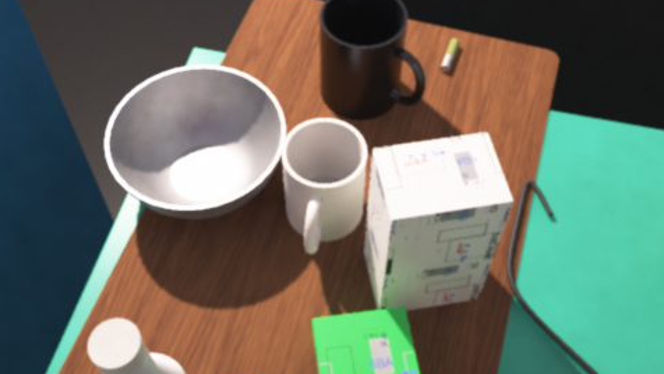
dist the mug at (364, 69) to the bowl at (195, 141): 191 millimeters
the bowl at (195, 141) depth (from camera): 806 millimeters
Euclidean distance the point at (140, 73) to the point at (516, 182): 1467 millimeters
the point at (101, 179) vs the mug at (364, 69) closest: The mug at (364, 69)
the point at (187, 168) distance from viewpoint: 790 millimeters
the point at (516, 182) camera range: 788 millimeters
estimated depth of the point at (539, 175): 795 millimeters
